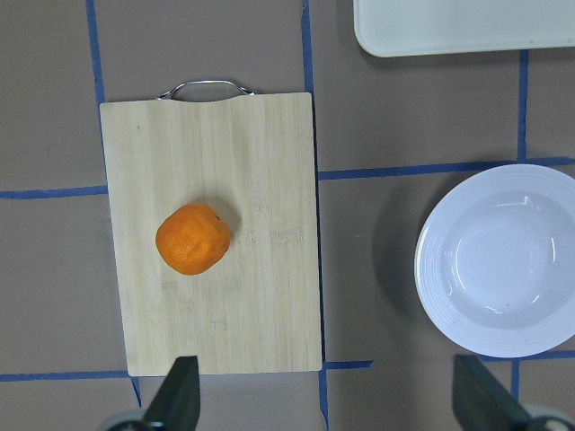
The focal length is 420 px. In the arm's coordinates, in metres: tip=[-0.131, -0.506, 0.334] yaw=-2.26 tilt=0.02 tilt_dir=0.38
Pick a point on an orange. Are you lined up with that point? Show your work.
Orange: at (194, 239)
Going straight down, the gripper lands at: (308, 237)
Gap right in the picture: about -0.115 m
Gap up in the picture: about 0.010 m
Picture right, in the arm's axes = (cos(yaw), sin(yaw)) = (cos(-2.26), sin(-2.26)) = (-0.636, -0.772)
Picture up, in the arm's axes = (-sin(yaw), cos(yaw)) = (0.772, -0.636)
Move = gap right * picture right + gap up * picture up = -0.115 * (-0.636, -0.772) + 0.010 * (0.772, -0.636) = (0.081, 0.082) m
Target = tip + move = (-0.131, -0.506) + (0.081, 0.082) = (-0.050, -0.424) m
Length of the move = sqrt(0.081^2 + 0.082^2) = 0.115 m
Lined up (within 0.02 m)? 0.115 >= 0.02, so no
